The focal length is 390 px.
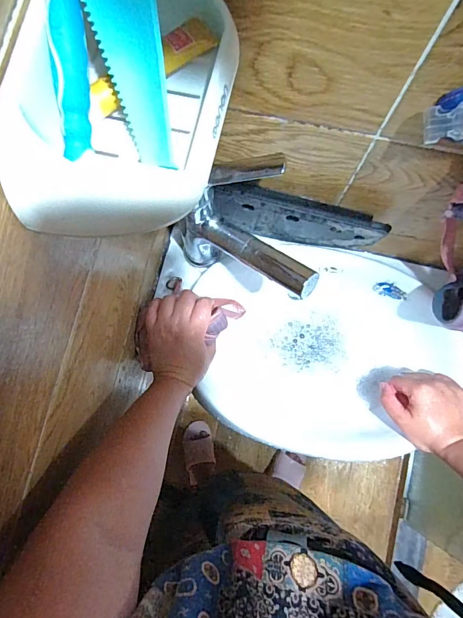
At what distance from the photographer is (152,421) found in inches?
14.38

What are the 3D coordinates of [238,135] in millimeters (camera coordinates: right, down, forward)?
(5, -156, 368)

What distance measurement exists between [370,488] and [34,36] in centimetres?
142.3

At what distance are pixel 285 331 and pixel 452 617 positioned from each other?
1.231 metres

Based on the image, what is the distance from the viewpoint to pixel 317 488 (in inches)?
49.99

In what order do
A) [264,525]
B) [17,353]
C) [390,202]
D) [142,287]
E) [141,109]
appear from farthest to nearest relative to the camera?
[142,287] > [390,202] > [264,525] > [17,353] > [141,109]

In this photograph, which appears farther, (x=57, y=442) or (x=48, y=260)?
(x=57, y=442)

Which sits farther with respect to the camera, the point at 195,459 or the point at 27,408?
the point at 195,459

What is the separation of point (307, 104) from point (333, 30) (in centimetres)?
6.3

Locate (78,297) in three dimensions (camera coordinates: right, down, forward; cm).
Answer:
(-11.9, -0.8, 29.6)

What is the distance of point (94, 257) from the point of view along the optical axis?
0.308 metres

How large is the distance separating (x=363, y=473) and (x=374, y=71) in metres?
1.279

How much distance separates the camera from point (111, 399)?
1.429 ft

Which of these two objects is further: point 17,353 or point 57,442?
point 57,442

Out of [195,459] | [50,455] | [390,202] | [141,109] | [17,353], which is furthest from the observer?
[195,459]

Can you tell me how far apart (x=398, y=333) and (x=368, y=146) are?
1.031 feet

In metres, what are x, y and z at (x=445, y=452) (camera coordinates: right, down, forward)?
(0.240, 0.164, 0.448)

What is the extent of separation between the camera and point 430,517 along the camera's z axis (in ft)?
3.834

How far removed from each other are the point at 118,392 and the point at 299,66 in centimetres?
36.7

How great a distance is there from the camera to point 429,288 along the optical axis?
52.8cm

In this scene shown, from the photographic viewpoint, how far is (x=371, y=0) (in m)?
0.234

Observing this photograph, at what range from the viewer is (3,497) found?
242 millimetres

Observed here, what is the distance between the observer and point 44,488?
300 millimetres
